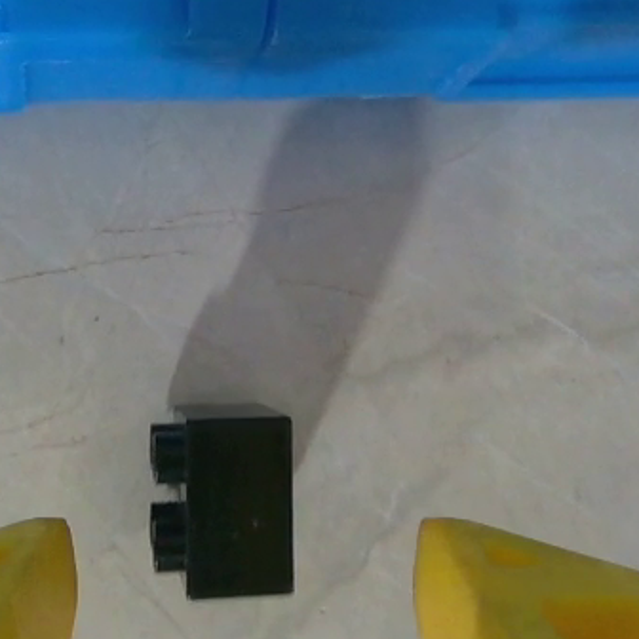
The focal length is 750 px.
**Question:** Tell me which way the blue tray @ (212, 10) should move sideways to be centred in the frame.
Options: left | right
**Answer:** right

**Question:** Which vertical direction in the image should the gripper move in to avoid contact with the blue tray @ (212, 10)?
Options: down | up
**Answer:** down

